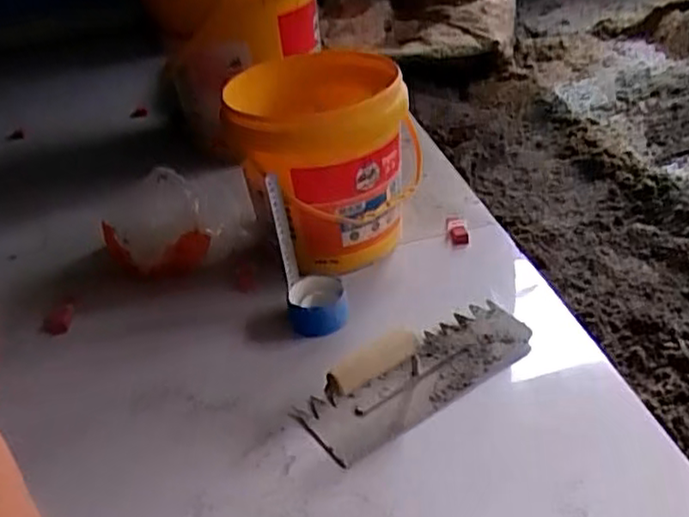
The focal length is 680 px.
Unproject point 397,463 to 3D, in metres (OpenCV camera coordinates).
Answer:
(0.052, 0.203, 0.676)

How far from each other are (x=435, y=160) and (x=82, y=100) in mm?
797

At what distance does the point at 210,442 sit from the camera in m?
0.737

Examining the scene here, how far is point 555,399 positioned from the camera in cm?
71.3

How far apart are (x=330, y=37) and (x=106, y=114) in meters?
0.519

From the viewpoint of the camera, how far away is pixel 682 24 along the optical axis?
184.6 centimetres

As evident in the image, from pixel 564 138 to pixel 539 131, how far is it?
52 millimetres

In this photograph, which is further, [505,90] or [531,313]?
[505,90]

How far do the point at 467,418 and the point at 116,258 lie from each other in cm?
55.0

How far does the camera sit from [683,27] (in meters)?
1.843

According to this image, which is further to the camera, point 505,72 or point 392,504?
point 505,72

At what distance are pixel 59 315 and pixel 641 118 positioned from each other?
129.2 centimetres

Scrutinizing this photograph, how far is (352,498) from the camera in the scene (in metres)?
0.647

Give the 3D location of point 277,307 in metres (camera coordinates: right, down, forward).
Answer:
(-0.085, 0.063, 0.869)

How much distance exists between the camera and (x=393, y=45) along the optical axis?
63.77 inches

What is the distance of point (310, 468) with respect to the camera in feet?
2.244

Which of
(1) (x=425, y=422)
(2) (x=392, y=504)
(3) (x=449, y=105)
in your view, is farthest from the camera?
(3) (x=449, y=105)

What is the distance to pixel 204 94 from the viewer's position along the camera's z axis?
1.177 meters

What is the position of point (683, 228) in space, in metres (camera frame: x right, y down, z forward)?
(0.532, -0.048, 1.068)

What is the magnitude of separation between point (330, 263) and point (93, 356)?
0.334 meters

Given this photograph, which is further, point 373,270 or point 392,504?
point 373,270

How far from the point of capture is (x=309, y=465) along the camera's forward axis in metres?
0.689

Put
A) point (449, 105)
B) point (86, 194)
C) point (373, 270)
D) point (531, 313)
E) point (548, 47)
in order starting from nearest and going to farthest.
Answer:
point (531, 313) < point (373, 270) < point (86, 194) < point (449, 105) < point (548, 47)
